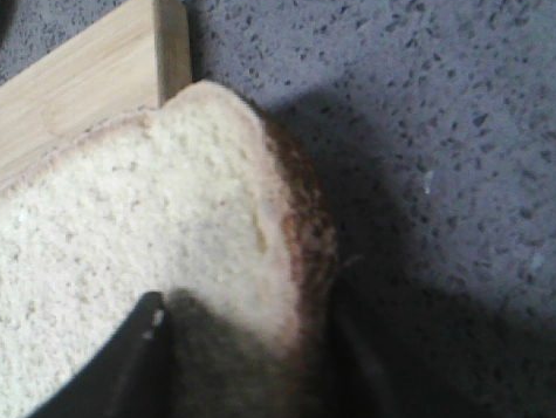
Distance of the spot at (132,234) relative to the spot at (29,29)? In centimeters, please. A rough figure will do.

That's roughly 17 centimeters.

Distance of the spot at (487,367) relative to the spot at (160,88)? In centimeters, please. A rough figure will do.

That's roughly 11 centimeters.

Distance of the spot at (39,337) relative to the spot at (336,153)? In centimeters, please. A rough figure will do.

That's roughly 9 centimeters.

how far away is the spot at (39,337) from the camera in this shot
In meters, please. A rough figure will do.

0.14 meters.

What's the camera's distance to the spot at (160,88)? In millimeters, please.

Roughly 168 millimeters.

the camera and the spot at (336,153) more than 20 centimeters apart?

no

